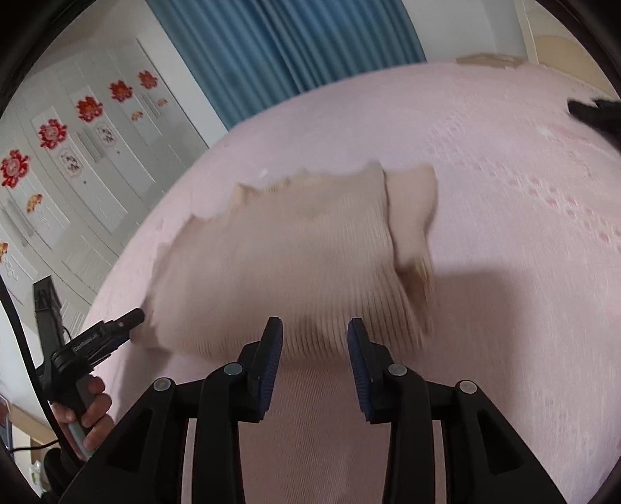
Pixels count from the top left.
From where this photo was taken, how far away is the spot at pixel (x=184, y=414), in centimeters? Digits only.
6
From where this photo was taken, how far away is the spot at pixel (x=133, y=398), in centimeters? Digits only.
20
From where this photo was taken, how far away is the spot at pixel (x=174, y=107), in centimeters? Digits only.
176
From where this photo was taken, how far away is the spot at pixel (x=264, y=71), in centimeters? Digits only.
154
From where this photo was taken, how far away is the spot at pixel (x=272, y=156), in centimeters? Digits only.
51
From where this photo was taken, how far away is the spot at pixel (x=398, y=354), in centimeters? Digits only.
14
